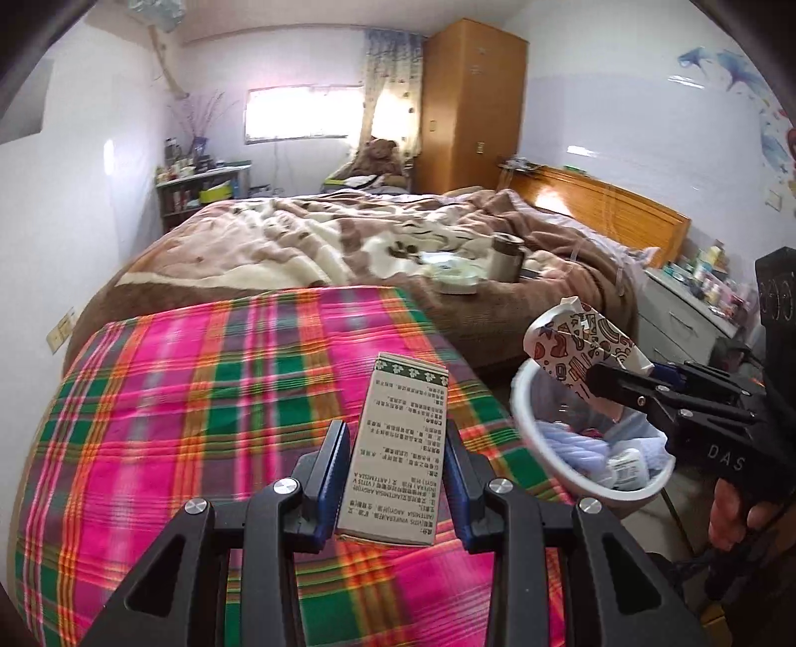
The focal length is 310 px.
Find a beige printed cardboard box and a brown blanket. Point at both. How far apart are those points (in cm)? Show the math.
Beige printed cardboard box: pixel (398, 448), depth ≈ 9.6 cm
Brown blanket: pixel (323, 249), depth ≈ 74.2 cm
Difference across the image ≈ 34.3 cm
Depth difference = 74.2 - 9.6 = 64.6 cm
Distance = √(difference across the image² + depth difference²) = √(34.3² + 64.6²) = 73.1 cm
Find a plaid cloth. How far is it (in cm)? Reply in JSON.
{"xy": [199, 397], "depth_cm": 27.7}
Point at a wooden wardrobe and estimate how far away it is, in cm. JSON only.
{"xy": [472, 99], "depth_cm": 150.9}
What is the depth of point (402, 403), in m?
0.107
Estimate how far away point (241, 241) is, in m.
0.833
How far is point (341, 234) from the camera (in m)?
0.875
